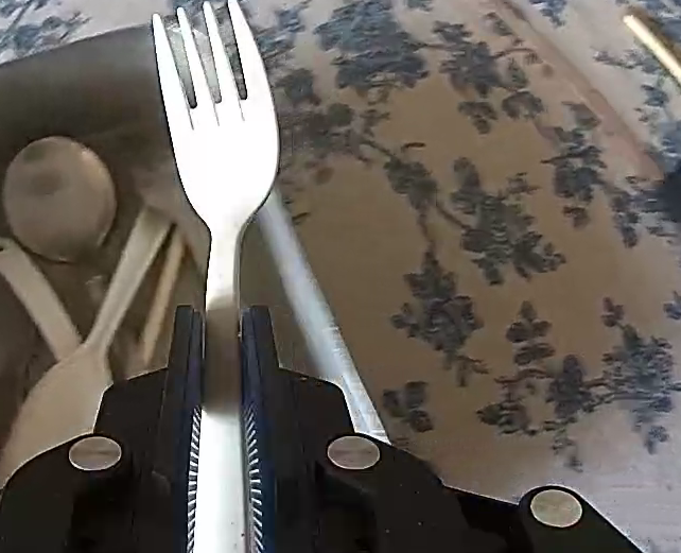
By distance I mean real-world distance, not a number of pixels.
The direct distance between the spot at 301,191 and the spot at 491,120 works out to 10 cm.
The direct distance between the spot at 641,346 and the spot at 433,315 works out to 9 cm.
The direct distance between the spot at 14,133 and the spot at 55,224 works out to 4 cm.
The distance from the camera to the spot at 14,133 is 23 cm.
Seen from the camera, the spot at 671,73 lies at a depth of 31 cm.
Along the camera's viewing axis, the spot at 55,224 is 23 cm out.
